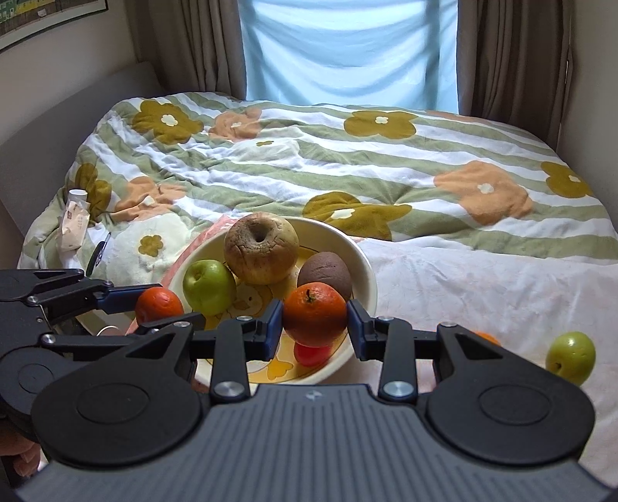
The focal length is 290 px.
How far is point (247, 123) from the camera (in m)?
1.089
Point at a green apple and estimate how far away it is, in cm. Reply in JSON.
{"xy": [209, 285], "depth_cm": 24.1}
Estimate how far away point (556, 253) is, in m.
0.483
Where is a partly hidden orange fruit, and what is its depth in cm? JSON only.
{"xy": [314, 309], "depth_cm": 13.4}
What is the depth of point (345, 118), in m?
1.016
